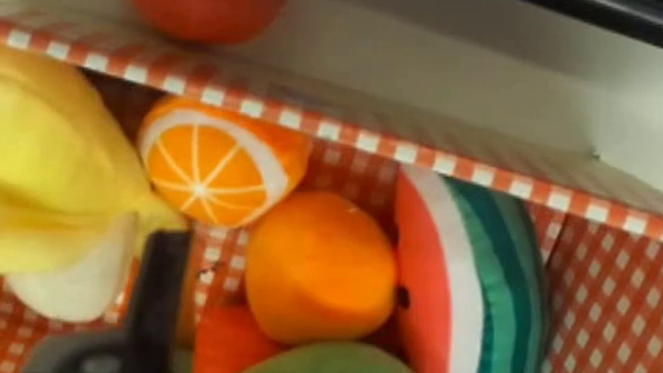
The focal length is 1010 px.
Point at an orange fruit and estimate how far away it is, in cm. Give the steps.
Pixel: (227, 163)
Endpoints: (138, 143), (291, 190)
Apparent size = √((291 − 138)² + (190 − 143)²) = 160 px
Actual size ≈ 5.3 cm
Distance = focal length × actual size ÷ apparent size = 1010 × 5.3 ÷ 160 = 33.5 cm
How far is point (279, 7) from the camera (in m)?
0.330
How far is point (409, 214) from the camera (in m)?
0.333
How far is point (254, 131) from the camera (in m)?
0.326
